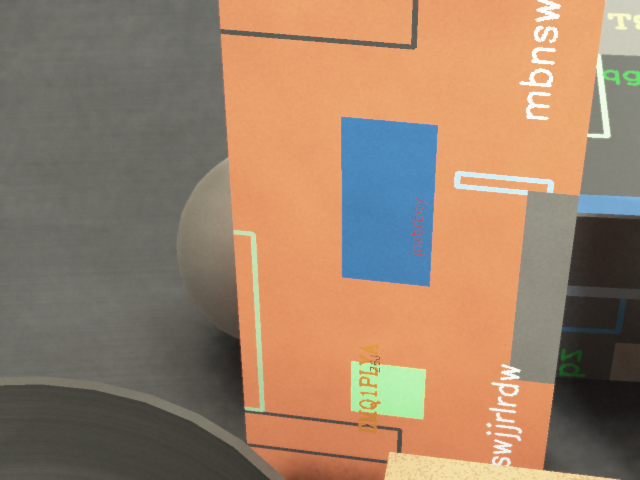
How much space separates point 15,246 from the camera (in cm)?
51.5

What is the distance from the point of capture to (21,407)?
36.8cm

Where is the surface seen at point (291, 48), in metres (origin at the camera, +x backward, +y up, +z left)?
(-0.319, 0.044, 0.007)

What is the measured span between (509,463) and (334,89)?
5.08 inches

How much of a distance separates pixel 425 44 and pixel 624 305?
0.514 feet

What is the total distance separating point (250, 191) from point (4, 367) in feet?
0.516

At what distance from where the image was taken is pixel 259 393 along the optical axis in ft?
1.285

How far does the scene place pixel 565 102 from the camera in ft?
1.033

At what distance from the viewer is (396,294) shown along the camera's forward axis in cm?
36.0

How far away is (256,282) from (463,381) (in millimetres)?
62

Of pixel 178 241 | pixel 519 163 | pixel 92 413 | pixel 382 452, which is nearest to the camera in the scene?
pixel 519 163

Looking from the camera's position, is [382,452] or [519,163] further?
[382,452]

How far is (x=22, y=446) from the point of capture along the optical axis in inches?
14.67

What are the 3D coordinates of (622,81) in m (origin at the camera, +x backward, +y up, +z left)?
(-0.472, 0.054, -0.102)

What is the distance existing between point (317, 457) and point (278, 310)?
0.185 feet

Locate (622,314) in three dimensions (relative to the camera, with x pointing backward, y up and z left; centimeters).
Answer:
(-43.8, -2.3, -9.5)

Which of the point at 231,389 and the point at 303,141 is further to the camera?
the point at 231,389

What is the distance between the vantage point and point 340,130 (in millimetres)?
331

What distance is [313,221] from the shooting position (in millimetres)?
349

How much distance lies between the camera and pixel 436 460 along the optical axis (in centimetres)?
33.1

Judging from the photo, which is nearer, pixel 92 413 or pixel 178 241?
pixel 92 413

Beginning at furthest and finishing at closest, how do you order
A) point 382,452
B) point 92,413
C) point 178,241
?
point 178,241 > point 382,452 > point 92,413

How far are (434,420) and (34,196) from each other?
219mm
